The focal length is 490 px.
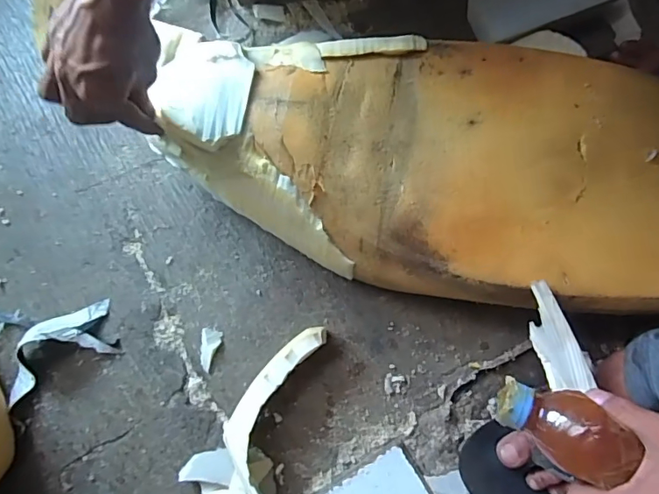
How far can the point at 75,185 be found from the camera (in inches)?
25.19

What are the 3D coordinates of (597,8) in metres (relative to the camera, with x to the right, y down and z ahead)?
(0.334, -0.298, 0.563)

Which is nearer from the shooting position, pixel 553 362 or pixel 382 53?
pixel 553 362

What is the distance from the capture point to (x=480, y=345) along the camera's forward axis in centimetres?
54.9

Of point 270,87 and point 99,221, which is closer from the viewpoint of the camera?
point 270,87

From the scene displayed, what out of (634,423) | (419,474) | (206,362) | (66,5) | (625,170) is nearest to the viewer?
(634,423)

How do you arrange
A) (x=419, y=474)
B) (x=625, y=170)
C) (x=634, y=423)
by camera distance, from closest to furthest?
(x=634, y=423), (x=625, y=170), (x=419, y=474)

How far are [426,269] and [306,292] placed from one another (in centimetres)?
15.7

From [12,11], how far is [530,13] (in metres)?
0.686

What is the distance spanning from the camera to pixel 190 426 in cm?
57.1

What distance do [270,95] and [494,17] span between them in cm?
29.5

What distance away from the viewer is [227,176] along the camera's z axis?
0.524m

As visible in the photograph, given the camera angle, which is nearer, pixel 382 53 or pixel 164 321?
pixel 382 53

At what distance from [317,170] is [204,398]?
0.291m

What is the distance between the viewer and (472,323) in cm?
55.8

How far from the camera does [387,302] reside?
569 millimetres

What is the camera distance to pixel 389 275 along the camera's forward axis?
518 mm

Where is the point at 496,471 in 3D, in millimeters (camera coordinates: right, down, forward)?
(173, 230, 490)

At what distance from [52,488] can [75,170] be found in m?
0.365

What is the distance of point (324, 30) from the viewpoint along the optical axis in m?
0.644

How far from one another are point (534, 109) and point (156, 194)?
45.6 centimetres

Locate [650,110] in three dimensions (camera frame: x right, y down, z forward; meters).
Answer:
(0.332, -0.141, 0.463)

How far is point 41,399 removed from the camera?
1.938 ft
